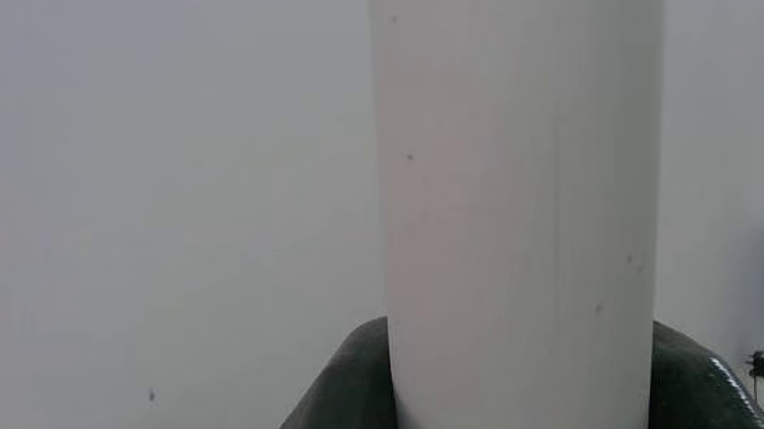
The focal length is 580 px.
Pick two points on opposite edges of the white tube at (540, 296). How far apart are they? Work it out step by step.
True size ≈ 3.1 cm
Edges: (388, 296), (652, 296)
Size in pixels = 652 - 388 = 264 px
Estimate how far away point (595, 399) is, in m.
0.07
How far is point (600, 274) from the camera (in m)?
0.06
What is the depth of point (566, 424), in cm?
6.5
